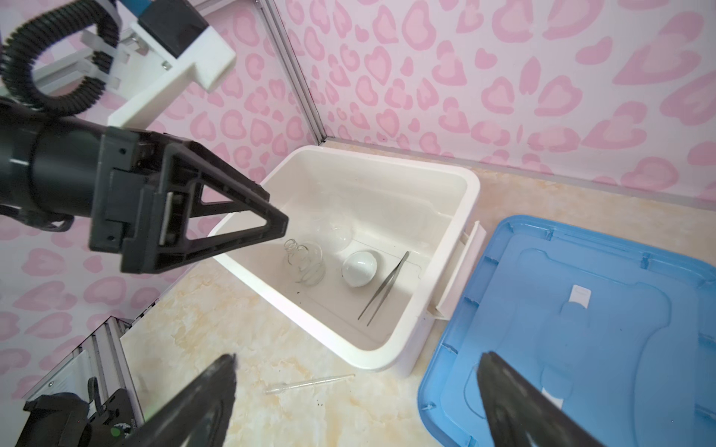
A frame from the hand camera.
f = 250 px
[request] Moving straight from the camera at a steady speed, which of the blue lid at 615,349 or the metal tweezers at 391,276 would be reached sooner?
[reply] The blue lid.
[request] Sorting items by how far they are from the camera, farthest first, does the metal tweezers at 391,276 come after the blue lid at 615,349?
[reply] No.
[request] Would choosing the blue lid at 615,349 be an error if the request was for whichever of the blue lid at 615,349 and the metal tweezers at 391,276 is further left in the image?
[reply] Yes.
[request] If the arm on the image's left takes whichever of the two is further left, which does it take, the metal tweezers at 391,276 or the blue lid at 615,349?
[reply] The metal tweezers.
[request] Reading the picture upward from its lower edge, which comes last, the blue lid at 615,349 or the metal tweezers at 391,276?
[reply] The metal tweezers.
